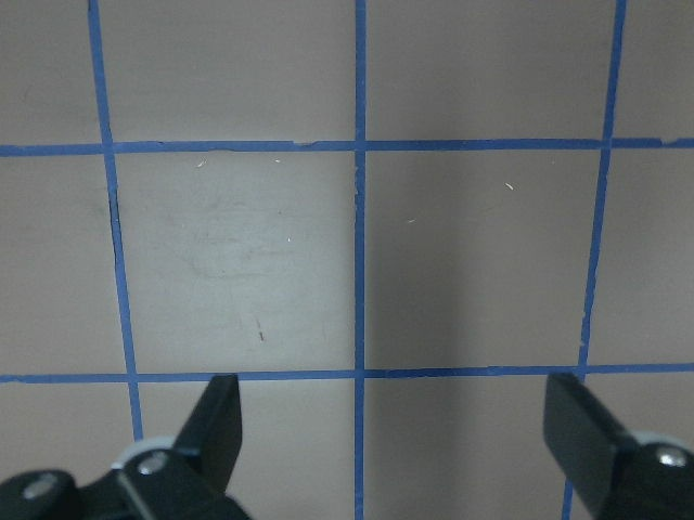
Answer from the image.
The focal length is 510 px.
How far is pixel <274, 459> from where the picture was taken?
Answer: Pixel <274, 459> is at a depth of 0.560m.
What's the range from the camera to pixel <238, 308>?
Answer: From where the picture was taken, pixel <238, 308> is about 0.520m away.
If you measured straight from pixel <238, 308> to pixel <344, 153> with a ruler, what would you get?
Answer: A string stretched from pixel <238, 308> to pixel <344, 153> would measure 0.190m.
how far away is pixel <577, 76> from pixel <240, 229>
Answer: The Euclidean distance from pixel <240, 229> to pixel <577, 76> measures 0.354m.
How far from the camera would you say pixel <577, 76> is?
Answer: In camera coordinates, pixel <577, 76> has a depth of 0.478m.
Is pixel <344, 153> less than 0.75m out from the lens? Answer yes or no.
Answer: Yes.
